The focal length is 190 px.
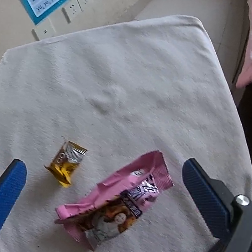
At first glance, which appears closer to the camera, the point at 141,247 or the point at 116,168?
the point at 141,247

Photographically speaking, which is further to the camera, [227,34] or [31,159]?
[227,34]

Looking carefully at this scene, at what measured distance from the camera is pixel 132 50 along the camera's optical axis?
37.8cm

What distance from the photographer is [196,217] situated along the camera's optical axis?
0.739 ft

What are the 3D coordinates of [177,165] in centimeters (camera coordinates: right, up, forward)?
(7.2, -5.6, 26.3)

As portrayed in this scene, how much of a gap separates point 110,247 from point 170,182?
12.0cm

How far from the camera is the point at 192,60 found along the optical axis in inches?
13.48

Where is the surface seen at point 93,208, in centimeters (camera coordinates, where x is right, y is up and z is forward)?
(-3.4, -9.3, 19.9)

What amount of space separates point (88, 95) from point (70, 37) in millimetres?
201

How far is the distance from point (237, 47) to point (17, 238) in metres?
1.242

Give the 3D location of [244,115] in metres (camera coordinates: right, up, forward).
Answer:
(0.283, 0.017, 0.394)

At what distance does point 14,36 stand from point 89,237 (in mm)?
679

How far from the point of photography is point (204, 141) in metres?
0.272

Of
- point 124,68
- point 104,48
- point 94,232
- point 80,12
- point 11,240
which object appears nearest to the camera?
point 94,232

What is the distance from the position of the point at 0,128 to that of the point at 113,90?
244 mm

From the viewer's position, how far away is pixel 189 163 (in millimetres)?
108

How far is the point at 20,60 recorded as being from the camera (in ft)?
1.398

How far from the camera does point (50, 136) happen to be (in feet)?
1.028

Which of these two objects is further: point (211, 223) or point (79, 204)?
point (79, 204)

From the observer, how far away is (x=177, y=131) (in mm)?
286

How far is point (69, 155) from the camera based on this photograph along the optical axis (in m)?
0.255

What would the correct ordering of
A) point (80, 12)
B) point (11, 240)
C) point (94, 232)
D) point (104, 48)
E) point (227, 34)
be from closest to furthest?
1. point (94, 232)
2. point (11, 240)
3. point (104, 48)
4. point (80, 12)
5. point (227, 34)

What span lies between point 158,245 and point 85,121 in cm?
22.5
